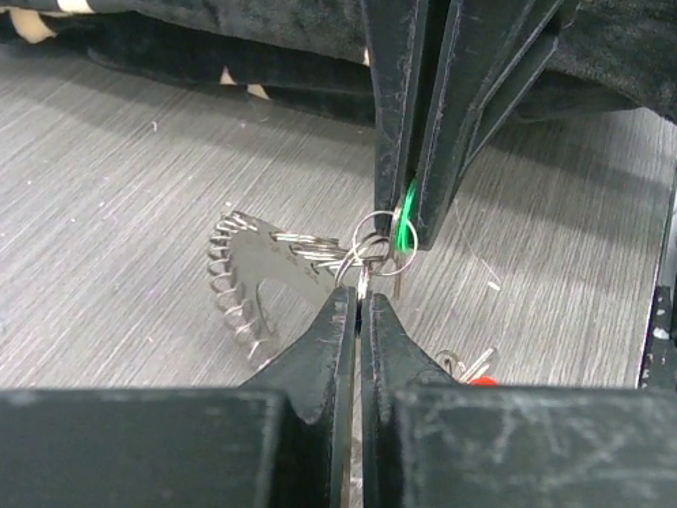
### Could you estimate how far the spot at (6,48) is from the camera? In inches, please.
Maybe 20.1in.

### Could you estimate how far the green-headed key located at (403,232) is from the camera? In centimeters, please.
The camera is 14.4cm from the green-headed key located at (403,232).

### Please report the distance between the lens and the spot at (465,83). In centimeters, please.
Roughly 12.1cm from the viewpoint.

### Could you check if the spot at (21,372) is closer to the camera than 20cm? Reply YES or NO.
NO.

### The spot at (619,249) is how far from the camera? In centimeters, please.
Looks like 36.0cm.

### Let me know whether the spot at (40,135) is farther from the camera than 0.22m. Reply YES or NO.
YES.

